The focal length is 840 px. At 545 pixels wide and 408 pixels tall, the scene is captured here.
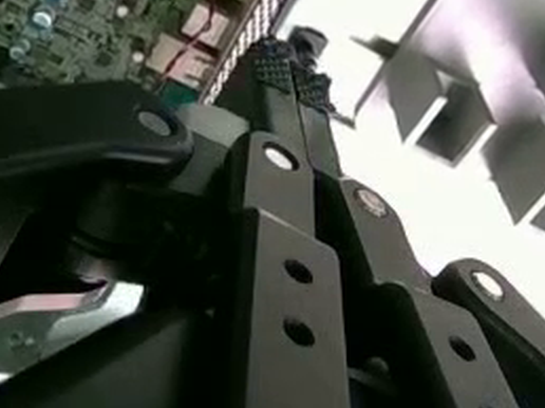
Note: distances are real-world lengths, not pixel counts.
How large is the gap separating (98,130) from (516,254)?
1.274ft

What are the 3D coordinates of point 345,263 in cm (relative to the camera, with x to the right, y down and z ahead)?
(1.0, 0.8, 11.5)

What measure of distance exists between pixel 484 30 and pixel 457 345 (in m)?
0.304

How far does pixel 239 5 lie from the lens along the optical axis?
0.330m

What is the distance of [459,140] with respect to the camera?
1.222ft

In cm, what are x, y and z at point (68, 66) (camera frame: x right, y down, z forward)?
(-9.1, -6.1, 36.4)

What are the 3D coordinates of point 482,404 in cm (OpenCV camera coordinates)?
(2.1, 2.0, 8.8)

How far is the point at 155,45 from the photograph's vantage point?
0.329 meters

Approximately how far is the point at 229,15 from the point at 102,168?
0.768 feet

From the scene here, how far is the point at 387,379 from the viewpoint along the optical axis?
0.098m

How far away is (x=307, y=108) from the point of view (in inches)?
5.82

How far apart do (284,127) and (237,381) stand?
0.227 ft

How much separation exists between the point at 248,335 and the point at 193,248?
0.103ft

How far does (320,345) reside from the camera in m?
0.085

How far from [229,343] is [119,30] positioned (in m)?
0.295

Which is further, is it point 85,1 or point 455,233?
point 455,233

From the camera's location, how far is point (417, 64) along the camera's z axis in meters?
0.384

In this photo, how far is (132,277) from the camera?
4.30 inches

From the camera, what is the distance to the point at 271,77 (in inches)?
5.97
